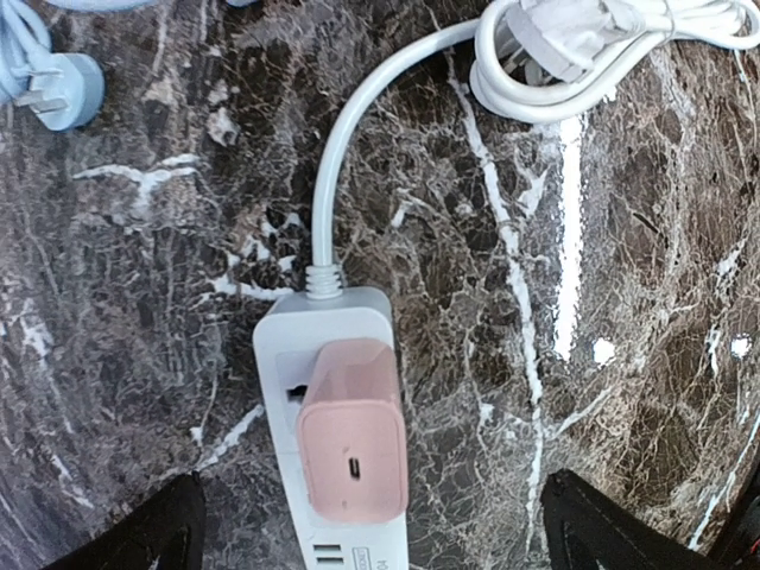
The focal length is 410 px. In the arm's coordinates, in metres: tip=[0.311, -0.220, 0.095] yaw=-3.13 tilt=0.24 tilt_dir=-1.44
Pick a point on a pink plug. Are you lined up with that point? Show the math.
Pink plug: pixel (352, 434)
Where the gripper would land: (380, 484)
Offset right in the picture ≈ -0.007 m
Offset up in the picture ≈ 0.016 m
Picture right, in the arm's axes = (cos(yaw), sin(yaw)) = (cos(-3.13), sin(-3.13)) = (-1.000, -0.012)
Picture up, in the arm's axes = (-sin(yaw), cos(yaw)) = (0.012, -1.000)
Move = offset right × picture right + offset up × picture up = -0.007 × (-1.000, -0.012) + 0.016 × (0.012, -1.000) = (0.007, -0.016) m
New position = tip + move = (0.311, -0.220) + (0.007, -0.016) = (0.318, -0.236) m
Length of the move = √(0.007² + (-0.016)²) = 0.017 m
Lined up (within 0.02 m)? 0.017 < 0.02, so yes
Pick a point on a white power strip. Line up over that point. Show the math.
White power strip: pixel (279, 356)
Where the gripper would land: (380, 484)
Offset right in the picture ≈ -0.036 m
Offset up in the picture ≈ 0.021 m
Picture right, in the arm's axes = (cos(yaw), sin(yaw)) = (cos(-3.13), sin(-3.13)) = (-1.000, -0.012)
Picture up, in the arm's axes = (-sin(yaw), cos(yaw)) = (0.012, -1.000)
Move = offset right × picture right + offset up × picture up = -0.036 × (-1.000, -0.012) + 0.021 × (0.012, -1.000) = (0.036, -0.021) m
New position = tip + move = (0.311, -0.220) + (0.036, -0.021) = (0.347, -0.241) m
Length of the move = √(0.036² + (-0.021)²) = 0.042 m
Lined up before the move (within 0.02 m)? 0.042 ≥ 0.02, so no
